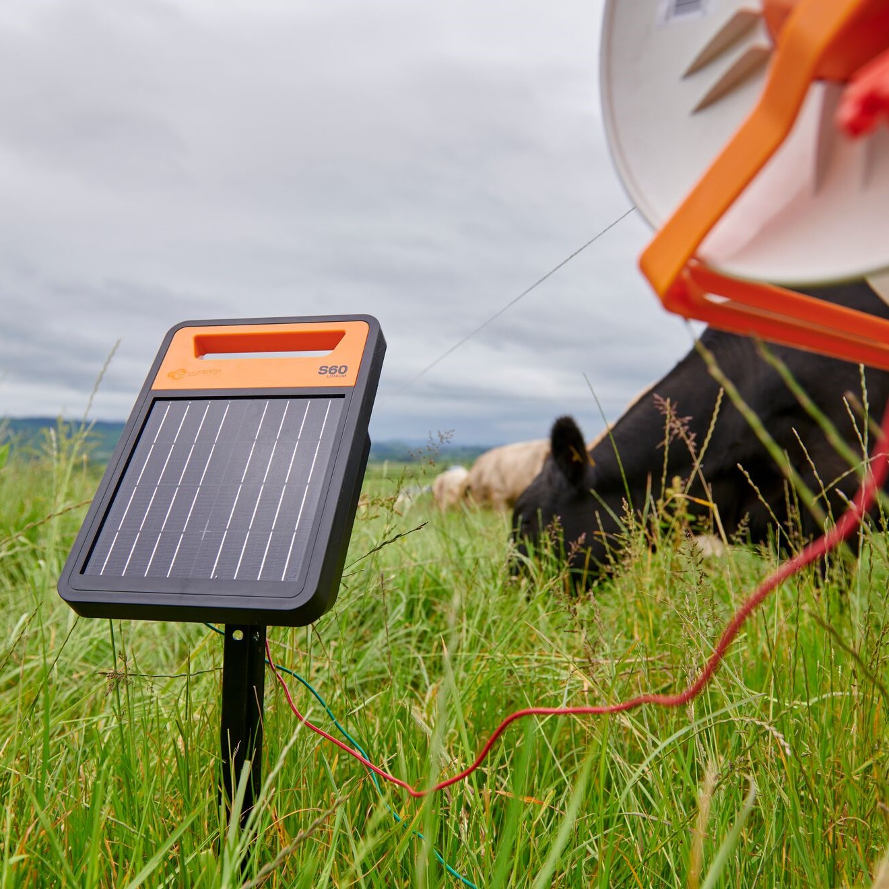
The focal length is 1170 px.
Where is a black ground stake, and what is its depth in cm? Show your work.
Pixel: (243, 711)
Endpoints: (241, 825), (244, 626)
Apparent size = √((244 - 241)² + (825 - 626)²) = 199 px
Physical size ≈ 18.5 cm
Distance = focal length · physical size / apparent size = 1170 · 18.5 / 199 = 108.8 cm
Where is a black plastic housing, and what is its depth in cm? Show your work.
Pixel: (239, 592)
Endpoints: (87, 616), (383, 355)
Apparent size = √((383 - 87)² + (616 - 355)²) = 395 px
Physical size ≈ 35.2 cm
Distance = focal length · physical size / apparent size = 1170 · 35.2 / 395 = 104.3 cm
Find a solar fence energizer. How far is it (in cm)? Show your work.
Pixel: (233, 494)
Endpoints: (229, 796), (289, 319)
Apparent size = √((289 - 229)² + (796 - 319)²) = 481 px
Physical size ≈ 45.4 cm
Distance = focal length · physical size / apparent size = 1170 · 45.4 / 481 = 110.4 cm
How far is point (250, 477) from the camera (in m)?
1.12
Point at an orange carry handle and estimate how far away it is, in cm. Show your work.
Pixel: (263, 364)
Endpoints: (161, 364), (363, 349)
Apparent size = √((363 - 161)² + (364 - 349)²) = 203 px
Physical size ≈ 20.6 cm
Distance = focal length · physical size / apparent size = 1170 · 20.6 / 203 = 118.7 cm
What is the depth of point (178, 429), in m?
1.18
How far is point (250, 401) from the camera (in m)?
1.17
